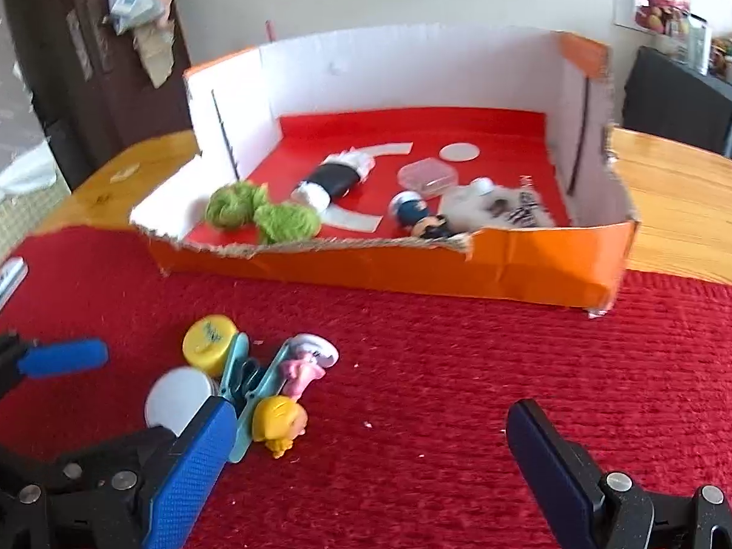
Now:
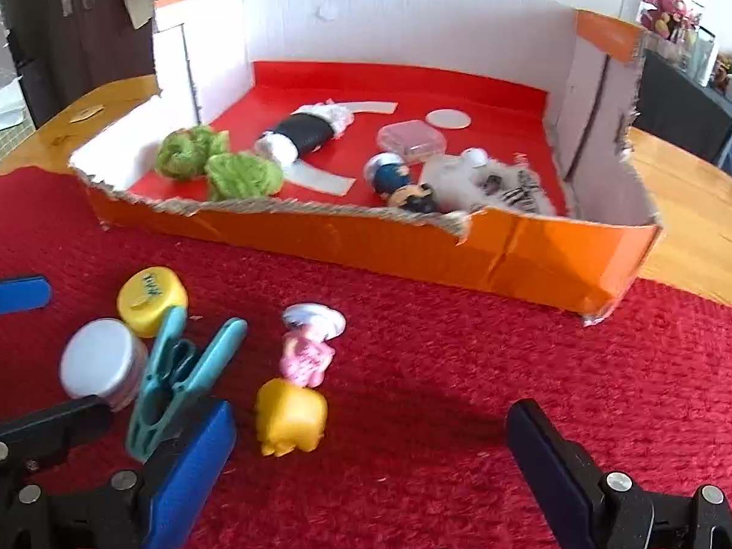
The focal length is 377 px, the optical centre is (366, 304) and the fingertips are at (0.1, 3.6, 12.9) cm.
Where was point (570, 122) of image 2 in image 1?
[566, 140]
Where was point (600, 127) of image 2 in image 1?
[589, 141]
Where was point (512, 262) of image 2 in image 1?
[514, 271]
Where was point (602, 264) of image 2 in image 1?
[590, 262]
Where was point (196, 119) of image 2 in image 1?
[235, 174]
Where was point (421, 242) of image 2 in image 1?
[437, 263]
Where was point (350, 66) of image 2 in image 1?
[366, 113]
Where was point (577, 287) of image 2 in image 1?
[574, 285]
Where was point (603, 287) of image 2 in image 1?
[597, 282]
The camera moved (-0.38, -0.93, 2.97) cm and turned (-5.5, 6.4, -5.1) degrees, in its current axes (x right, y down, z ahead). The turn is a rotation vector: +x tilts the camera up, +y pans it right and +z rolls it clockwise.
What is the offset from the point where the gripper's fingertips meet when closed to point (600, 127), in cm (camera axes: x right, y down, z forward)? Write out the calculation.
Same point in image 1: (589, 141)
Lens distortion: large, but it has little effect on this depth
Without the rotation = (589, 141) rotated by (5.5, -6.4, 5.1) degrees = (558, 126)
Disparity in x = 558 − 600 = -42 px
Pixels from centre = 558 − 366 = 192 px
Depth = (focal length × move right − pixels from centre × move ahead) / disparity = (377 × (-0.38) − 192 × 2.97) / (-42) = (-143.26 − 570.24) / (-42) = -713.5 / (-42) = 17.0 cm
Right of the camera ≈ 13.6 cm
Down from the camera ≈ -10.3 cm
Offset = (right, down, depth) − fingertips = (13.6, -10.3, 17.0) − (0.1, 3.6, 12.9) = (13.5, -13.9, 4.1) cm
Between the fingers? no
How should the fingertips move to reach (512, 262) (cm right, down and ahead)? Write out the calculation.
Same point in image 1: (514, 271)
Lens distortion: small
Without the rotation = (514, 271) rotated by (5.5, -6.4, 5.1) degrees = (472, 247)
Disparity in x = 472 − 512 = -40 px
Pixels from centre = 472 − 366 = 106 px
Depth = (focal length × move right − pixels from centre × move ahead) / disparity = (377 × (-0.38) − 106 × 2.97) / (-40) = (-143.26 − 314.82) / (-40) = -458.08 / (-40) = 11.5 cm
Right of the camera ≈ 4.7 cm
Down from the camera ≈ -1.3 cm
Offset = (right, down, depth) − fingertips = (4.7, -1.3, 11.5) − (0.1, 3.6, 12.9) = (4.6, -4.9, -1.4) cm
Between the fingers? no
